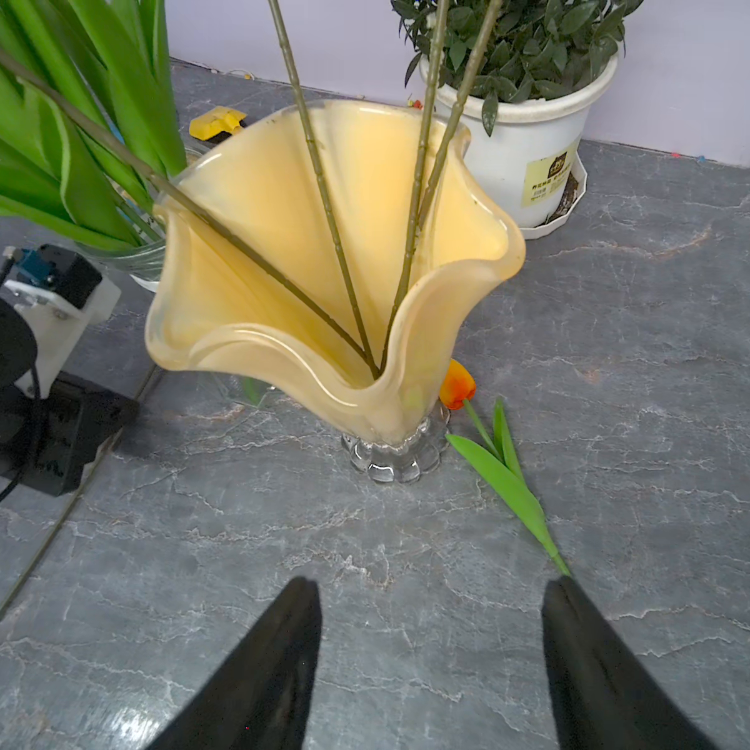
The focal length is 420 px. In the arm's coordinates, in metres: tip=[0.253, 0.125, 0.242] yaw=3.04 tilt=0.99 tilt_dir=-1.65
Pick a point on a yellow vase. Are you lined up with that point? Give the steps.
Yellow vase: at (242, 342)
Where the gripper would land if lowered straight down: (442, 618)
Offset right in the picture ≈ -0.060 m
Offset up in the picture ≈ 0.070 m
Picture right, in the arm's axes = (cos(yaw), sin(yaw)) = (cos(3.04), sin(3.04)) = (-0.995, 0.101)
Picture up, in the arm's axes = (-sin(yaw), cos(yaw)) = (-0.101, -0.995)
Move = offset right × picture right + offset up × picture up = -0.060 × (-0.995, 0.101) + 0.070 × (-0.101, -0.995) = (0.053, -0.076) m
New position = tip + move = (0.253, 0.125) + (0.053, -0.076) = (0.306, 0.049) m
Length of the move = √(0.053² + (-0.076)²) = 0.093 m
Lined up (within 0.02 m)? 0.093 ≥ 0.02, so no
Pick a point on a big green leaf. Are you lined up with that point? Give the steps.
Big green leaf: at (505, 482)
Where the gripper would land if lowered straight down: (442, 618)
Offset right in the picture ≈ 0.049 m
Offset up in the picture ≈ 0.083 m
Picture right, in the arm's axes = (cos(yaw), sin(yaw)) = (cos(3.04), sin(3.04)) = (-0.995, 0.101)
Picture up, in the arm's axes = (-sin(yaw), cos(yaw)) = (-0.101, -0.995)
Move = offset right × picture right + offset up × picture up = 0.049 × (-0.995, 0.101) + 0.083 × (-0.101, -0.995) = (-0.057, -0.078) m
New position = tip + move = (0.253, 0.125) + (-0.057, -0.078) = (0.196, 0.047) m
Length of the move = √((-0.057)² + (-0.078)²) = 0.097 m
Lined up (within 0.02 m)? 0.097 ≥ 0.02, so no
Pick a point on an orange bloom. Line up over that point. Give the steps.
Orange bloom: at (459, 389)
Where the gripper would land if lowered straight down: (442, 618)
Offset right in the picture ≈ 0.017 m
Offset up in the picture ≈ 0.153 m
Picture right, in the arm's axes = (cos(yaw), sin(yaw)) = (cos(3.04), sin(3.04)) = (-0.995, 0.101)
Picture up, in the arm's axes = (-sin(yaw), cos(yaw)) = (-0.101, -0.995)
Move = offset right × picture right + offset up × picture up = 0.017 × (-0.995, 0.101) + 0.153 × (-0.101, -0.995) = (-0.032, -0.151) m
New position = tip + move = (0.253, 0.125) + (-0.032, -0.151) = (0.221, -0.026) m
Length of the move = √((-0.032)² + (-0.151)²) = 0.154 m
Already lined up (within 0.02 m)? 0.154 ≥ 0.02, so no
